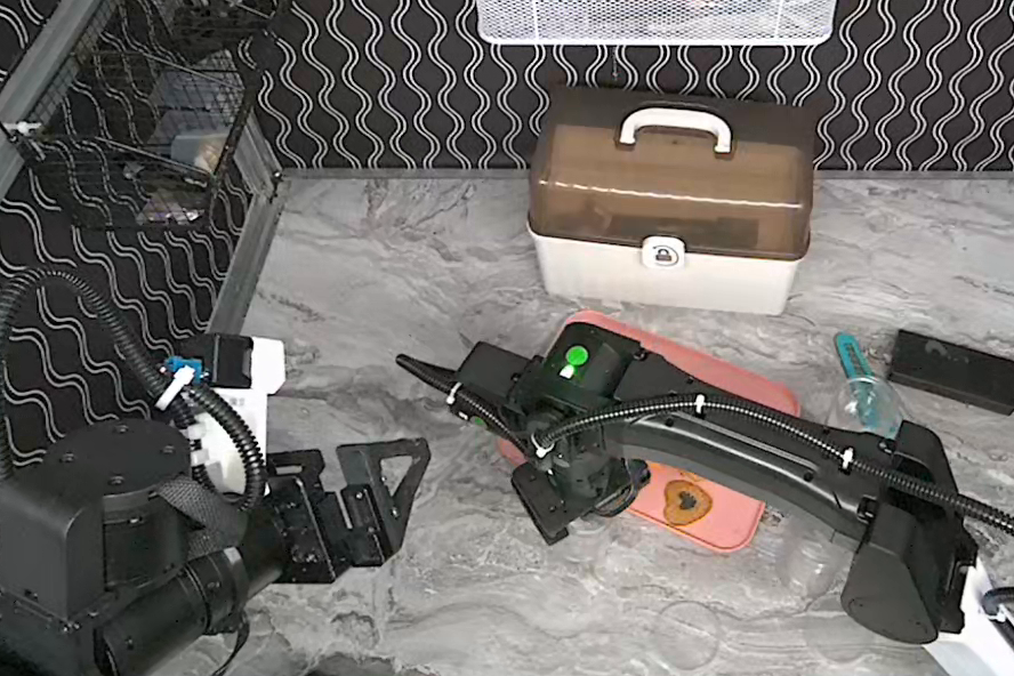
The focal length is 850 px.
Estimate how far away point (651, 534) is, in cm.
89.7
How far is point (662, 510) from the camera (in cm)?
90.9
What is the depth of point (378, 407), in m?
0.991
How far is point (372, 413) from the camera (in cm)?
98.8
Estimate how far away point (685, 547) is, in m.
0.887
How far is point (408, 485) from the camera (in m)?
0.519
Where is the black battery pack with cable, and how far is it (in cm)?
(976, 377), 100.2 cm
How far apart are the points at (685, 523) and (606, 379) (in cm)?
38.3
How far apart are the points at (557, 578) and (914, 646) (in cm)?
42.3
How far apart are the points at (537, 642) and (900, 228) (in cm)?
70.9
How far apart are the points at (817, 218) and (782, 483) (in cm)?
69.6
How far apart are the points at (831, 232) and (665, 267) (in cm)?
32.2
